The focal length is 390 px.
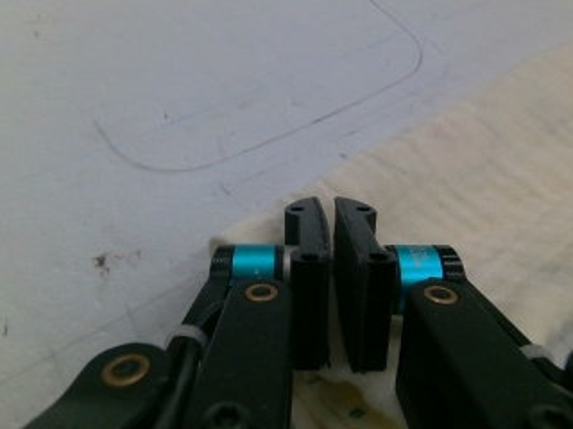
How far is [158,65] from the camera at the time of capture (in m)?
0.158

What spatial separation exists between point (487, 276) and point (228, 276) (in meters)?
0.068

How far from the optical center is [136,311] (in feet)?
0.344

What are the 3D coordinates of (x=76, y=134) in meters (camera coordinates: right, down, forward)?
(-0.073, -0.028, 0.134)

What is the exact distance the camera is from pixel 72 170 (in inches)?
4.99

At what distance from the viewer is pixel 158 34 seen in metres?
0.168

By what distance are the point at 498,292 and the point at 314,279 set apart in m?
0.054

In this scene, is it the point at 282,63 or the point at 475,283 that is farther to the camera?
the point at 282,63

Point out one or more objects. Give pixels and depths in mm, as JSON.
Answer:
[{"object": "cream cloth", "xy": [536, 179], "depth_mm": 144}]

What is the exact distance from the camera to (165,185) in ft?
0.417

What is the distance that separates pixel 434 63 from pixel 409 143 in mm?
55

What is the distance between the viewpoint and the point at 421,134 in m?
0.151

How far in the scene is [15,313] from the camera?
0.101 metres

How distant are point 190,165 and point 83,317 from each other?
0.057 meters

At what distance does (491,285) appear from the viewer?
0.099 metres

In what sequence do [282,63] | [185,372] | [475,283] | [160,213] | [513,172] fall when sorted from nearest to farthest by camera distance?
[185,372]
[475,283]
[160,213]
[513,172]
[282,63]

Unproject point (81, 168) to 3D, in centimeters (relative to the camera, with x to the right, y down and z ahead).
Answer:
(-6.7, -1.5, 12.7)

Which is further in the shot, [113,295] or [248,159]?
[248,159]
